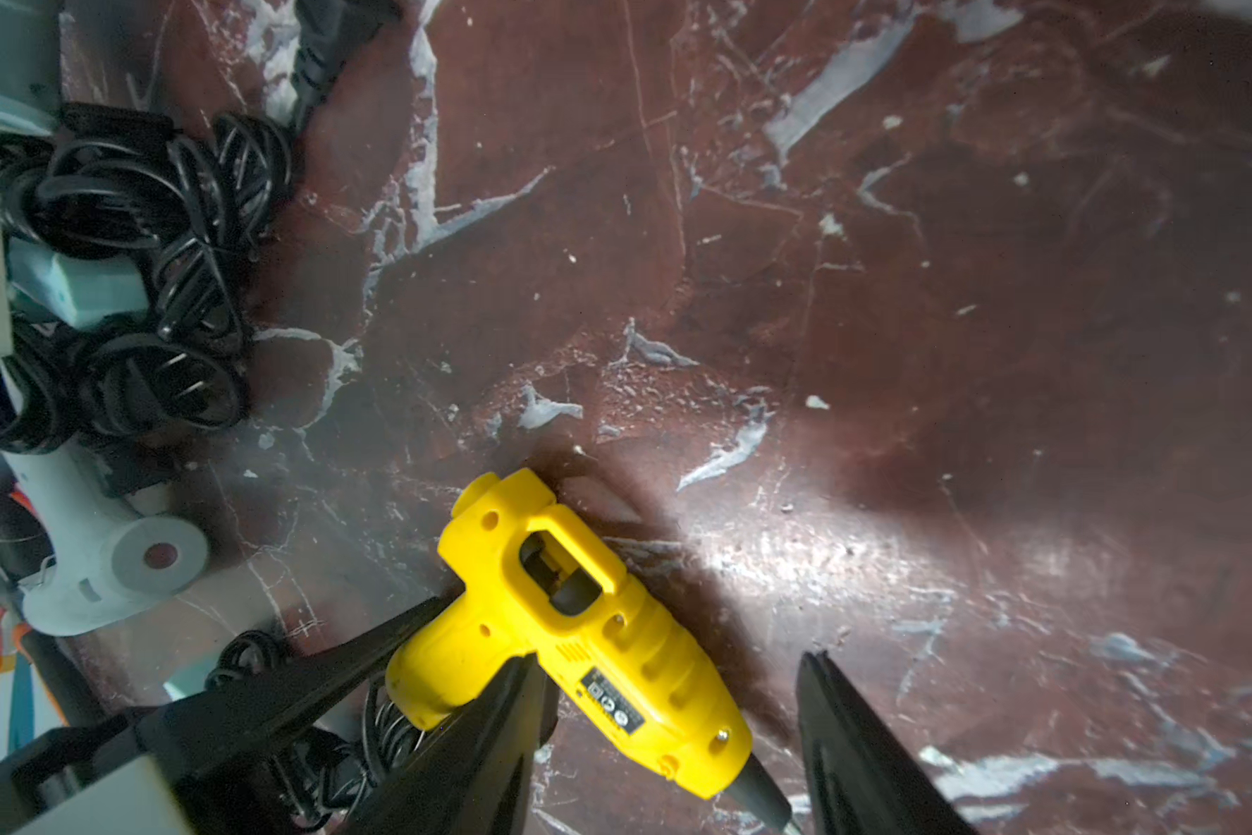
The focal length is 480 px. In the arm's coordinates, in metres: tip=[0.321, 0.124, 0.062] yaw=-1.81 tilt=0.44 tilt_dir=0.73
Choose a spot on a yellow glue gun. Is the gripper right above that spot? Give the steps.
Yellow glue gun: at (552, 599)
Going straight down, the gripper lands at: (731, 552)
Gap right in the picture ≈ -0.048 m
Gap up in the picture ≈ -0.013 m
Picture right, in the arm's axes = (cos(yaw), sin(yaw)) = (cos(-1.81), sin(-1.81)) = (-0.237, -0.972)
Picture up, in the arm's axes = (-sin(yaw), cos(yaw)) = (0.972, -0.237)
Move = gap right · picture right + gap up · picture up = -0.048 · (-0.237, -0.972) + (-0.013) · (0.972, -0.237) = (-0.001, 0.050) m
Target = tip + move = (0.321, 0.124) + (-0.001, 0.050) = (0.320, 0.174) m
Length of the move = √((-0.001)² + 0.050²) = 0.050 m
Lined up (within 0.02 m)? 0.050 ≥ 0.02, so no
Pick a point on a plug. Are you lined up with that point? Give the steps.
Plug: at (350, 26)
Going straight down, the gripper lands at: (731, 552)
Gap right in the picture ≈ -0.111 m
Gap up in the picture ≈ 0.140 m
Picture right, in the arm's axes = (cos(yaw), sin(yaw)) = (cos(-1.81), sin(-1.81)) = (-0.237, -0.972)
Picture up, in the arm's axes = (-sin(yaw), cos(yaw)) = (0.972, -0.237)
Move = gap right · picture right + gap up · picture up = -0.111 · (-0.237, -0.972) + 0.140 · (0.972, -0.237) = (0.162, 0.075) m
Target = tip + move = (0.321, 0.124) + (0.162, 0.075) = (0.483, 0.199) m
Length of the move = √(0.162² + 0.075²) = 0.179 m
Lined up (within 0.02 m)? 0.179 ≥ 0.02, so no
